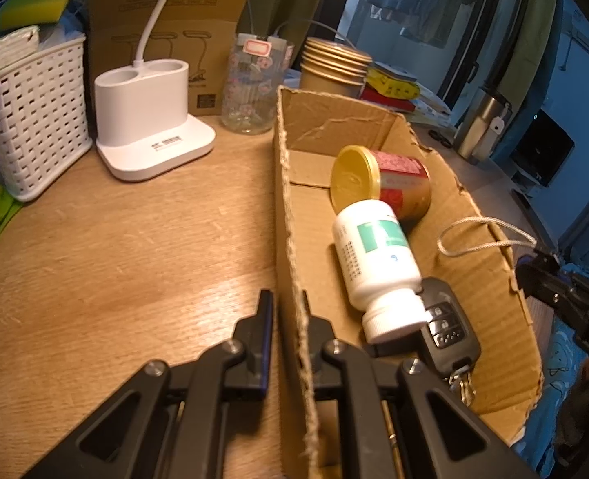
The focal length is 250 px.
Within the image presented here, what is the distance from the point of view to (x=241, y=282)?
14.0cm

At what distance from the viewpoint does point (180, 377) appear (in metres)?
0.065

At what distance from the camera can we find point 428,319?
12.5 cm

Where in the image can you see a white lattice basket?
(37, 116)

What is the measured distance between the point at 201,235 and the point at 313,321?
0.095 metres

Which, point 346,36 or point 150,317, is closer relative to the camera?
point 150,317

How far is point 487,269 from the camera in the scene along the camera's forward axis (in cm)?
11.7

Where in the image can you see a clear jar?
(256, 85)

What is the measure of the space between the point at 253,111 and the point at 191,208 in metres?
0.125

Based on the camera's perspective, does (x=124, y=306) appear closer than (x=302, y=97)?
Yes

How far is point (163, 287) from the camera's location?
0.123 m

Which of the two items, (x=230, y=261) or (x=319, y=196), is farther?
(x=319, y=196)

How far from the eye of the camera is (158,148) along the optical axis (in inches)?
7.00

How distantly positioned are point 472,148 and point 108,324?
1.897 feet

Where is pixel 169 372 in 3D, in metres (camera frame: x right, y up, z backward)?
(-0.038, -0.042, -0.063)

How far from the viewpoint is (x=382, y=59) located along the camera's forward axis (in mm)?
1877

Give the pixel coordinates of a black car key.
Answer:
[447, 328]

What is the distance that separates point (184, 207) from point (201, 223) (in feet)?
0.062

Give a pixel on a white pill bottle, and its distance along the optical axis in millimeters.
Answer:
(380, 267), 119 millimeters

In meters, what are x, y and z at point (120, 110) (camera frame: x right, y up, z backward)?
(-0.138, 0.104, -0.146)

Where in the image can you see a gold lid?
(353, 178)

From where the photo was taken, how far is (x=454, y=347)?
0.357 feet
